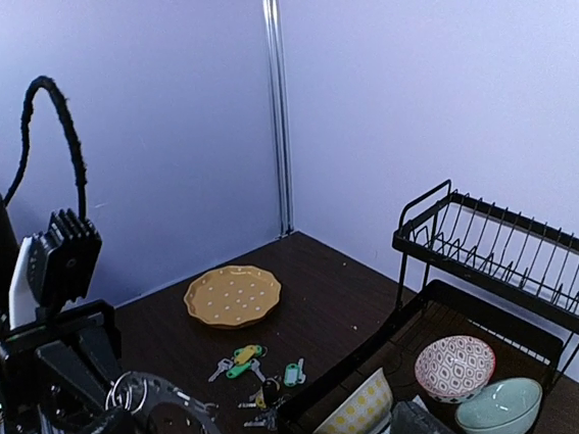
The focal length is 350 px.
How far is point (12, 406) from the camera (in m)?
0.17
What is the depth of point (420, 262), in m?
0.65
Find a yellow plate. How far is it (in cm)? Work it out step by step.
Pixel: (233, 296)
Edge pixels: (184, 297), (280, 297)
Span in pixels = 280 − 184 = 96 px
Actual span ≈ 19.6 cm
Depth = focal length × actual span / span in pixels = 350 × 19.6 / 96 = 71.5 cm
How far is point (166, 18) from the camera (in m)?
0.60
